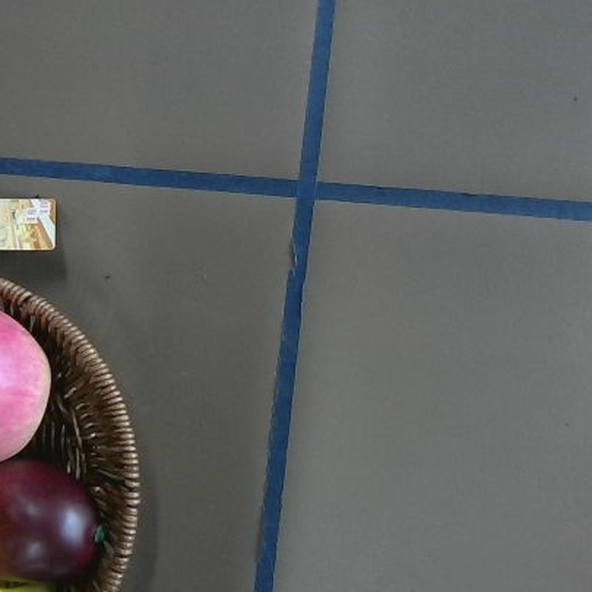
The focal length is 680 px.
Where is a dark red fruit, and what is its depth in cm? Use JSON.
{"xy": [10, 521], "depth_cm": 32.4}
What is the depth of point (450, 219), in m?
0.370
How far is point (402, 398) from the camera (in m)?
0.369
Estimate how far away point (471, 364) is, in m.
0.366
